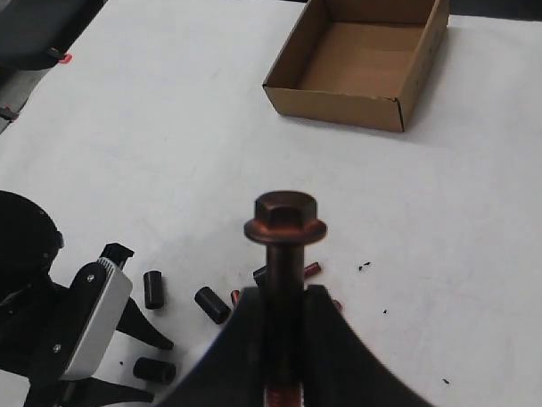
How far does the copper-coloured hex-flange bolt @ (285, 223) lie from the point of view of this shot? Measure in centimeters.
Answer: It's 9.4 centimeters away.
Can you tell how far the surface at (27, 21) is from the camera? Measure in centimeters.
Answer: That's 143.0 centimeters.
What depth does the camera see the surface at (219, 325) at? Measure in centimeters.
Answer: Estimated at 40.9 centimeters.
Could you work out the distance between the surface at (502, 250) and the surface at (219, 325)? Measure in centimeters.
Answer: Approximately 25.2 centimeters.
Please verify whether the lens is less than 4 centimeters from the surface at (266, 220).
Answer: no
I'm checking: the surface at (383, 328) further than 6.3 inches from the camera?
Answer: yes
